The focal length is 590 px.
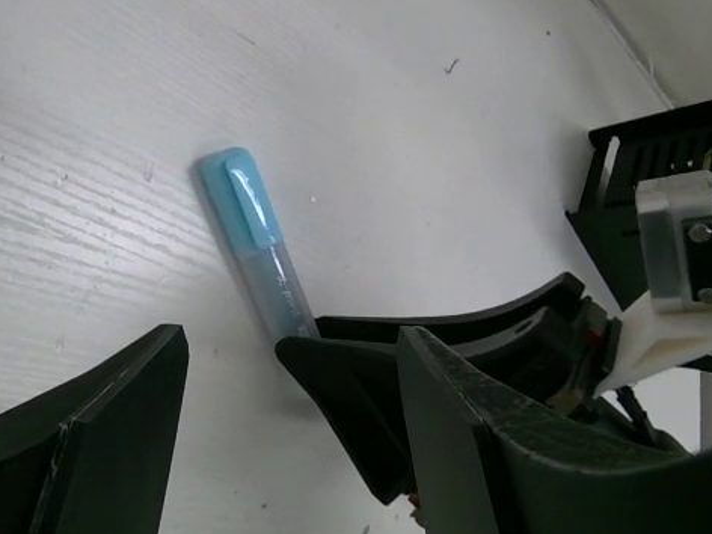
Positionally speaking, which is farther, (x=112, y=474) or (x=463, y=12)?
(x=463, y=12)

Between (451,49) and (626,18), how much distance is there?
1.262 ft

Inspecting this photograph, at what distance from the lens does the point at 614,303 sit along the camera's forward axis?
56.6 cm

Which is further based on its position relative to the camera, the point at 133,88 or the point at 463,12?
the point at 463,12

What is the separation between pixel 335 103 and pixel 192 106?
0.298 ft

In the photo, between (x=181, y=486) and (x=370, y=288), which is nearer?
(x=181, y=486)

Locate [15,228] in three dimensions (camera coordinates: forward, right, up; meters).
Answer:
(0.196, -0.118, 0.013)

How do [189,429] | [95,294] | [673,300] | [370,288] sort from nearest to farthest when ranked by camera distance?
[673,300] → [95,294] → [189,429] → [370,288]

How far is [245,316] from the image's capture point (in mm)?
263

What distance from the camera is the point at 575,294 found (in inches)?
9.19

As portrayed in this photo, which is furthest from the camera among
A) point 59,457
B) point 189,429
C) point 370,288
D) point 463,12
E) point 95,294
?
point 463,12

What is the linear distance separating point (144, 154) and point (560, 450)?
0.680 ft

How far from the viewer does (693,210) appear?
0.18 metres

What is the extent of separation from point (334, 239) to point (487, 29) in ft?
0.77

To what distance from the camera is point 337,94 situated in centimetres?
32.0

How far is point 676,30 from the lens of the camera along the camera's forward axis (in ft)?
2.26

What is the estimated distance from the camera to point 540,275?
1.530 feet

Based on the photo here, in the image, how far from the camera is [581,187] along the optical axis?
537mm

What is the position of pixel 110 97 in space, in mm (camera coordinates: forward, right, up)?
(226, -97, 67)

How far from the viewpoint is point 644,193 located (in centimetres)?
19.0

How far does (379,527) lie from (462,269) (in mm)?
167

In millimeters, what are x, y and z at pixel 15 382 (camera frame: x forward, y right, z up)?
(191, -116, -39)

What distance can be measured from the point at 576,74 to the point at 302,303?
1.337ft
